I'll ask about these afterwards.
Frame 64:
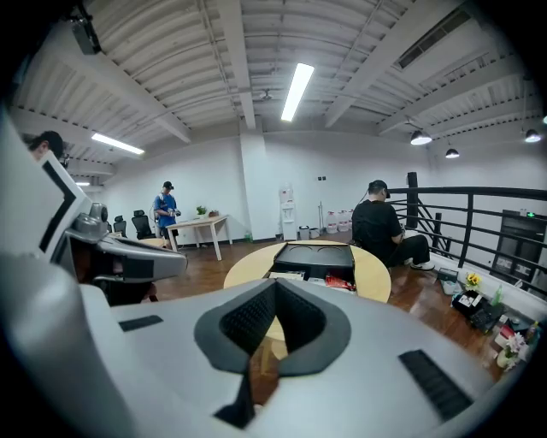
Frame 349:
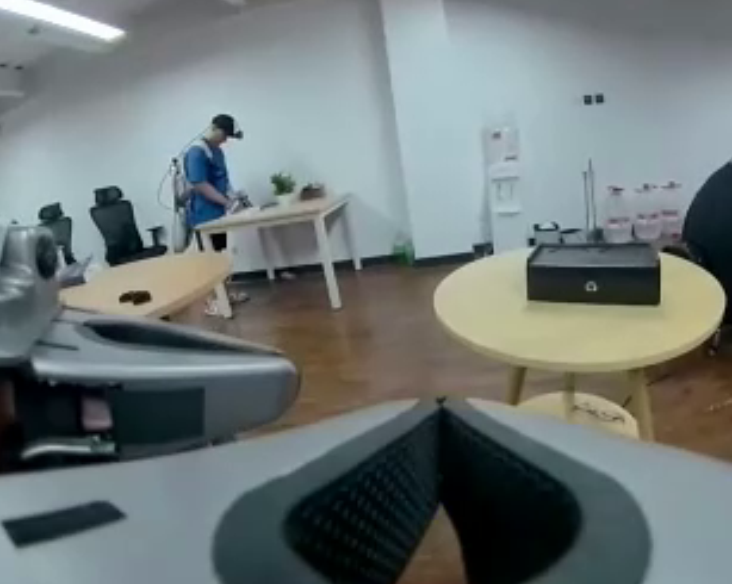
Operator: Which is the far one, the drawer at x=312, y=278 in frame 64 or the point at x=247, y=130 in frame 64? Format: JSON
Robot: {"answer": "point at x=247, y=130 in frame 64"}
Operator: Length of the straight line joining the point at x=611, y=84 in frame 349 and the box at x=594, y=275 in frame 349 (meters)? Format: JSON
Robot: {"answer_m": 3.16}
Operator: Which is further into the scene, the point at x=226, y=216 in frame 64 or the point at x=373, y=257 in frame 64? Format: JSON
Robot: {"answer": "point at x=226, y=216 in frame 64"}
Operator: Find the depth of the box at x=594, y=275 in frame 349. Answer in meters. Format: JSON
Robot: {"answer_m": 0.54}
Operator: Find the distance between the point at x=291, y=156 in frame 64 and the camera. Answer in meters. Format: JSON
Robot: {"answer_m": 2.90}
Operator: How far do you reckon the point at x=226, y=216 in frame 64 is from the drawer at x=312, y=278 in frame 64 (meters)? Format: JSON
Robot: {"answer_m": 2.77}
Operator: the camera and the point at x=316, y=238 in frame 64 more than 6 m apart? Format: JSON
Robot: {"answer": false}
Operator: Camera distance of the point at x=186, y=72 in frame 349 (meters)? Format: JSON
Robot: {"answer_m": 3.07}
